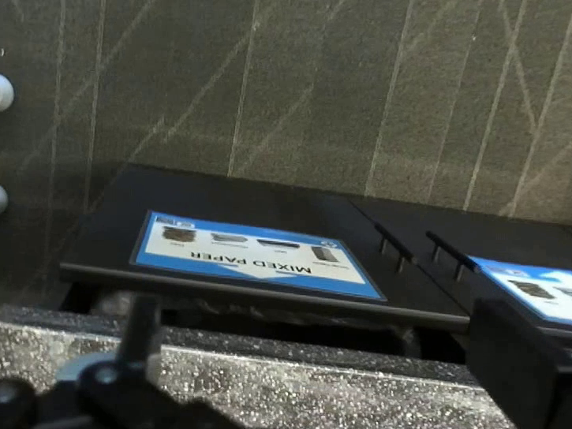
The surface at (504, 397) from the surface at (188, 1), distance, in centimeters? 114.0 cm
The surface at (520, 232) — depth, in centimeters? 119.3 cm
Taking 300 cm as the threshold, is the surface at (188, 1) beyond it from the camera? nope
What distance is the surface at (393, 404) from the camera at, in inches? 18.5 in
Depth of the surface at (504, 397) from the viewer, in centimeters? 14.9 cm
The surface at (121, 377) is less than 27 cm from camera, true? yep
